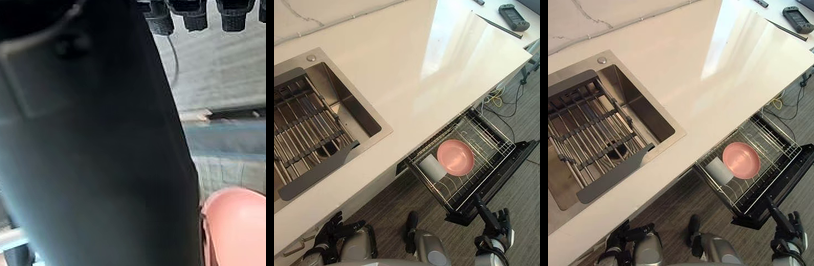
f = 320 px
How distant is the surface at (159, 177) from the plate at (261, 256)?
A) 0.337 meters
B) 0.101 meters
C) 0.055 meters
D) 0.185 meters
A
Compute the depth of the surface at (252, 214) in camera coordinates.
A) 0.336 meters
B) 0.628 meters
A
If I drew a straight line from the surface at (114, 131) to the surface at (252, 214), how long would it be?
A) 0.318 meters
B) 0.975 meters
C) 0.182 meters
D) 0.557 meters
A
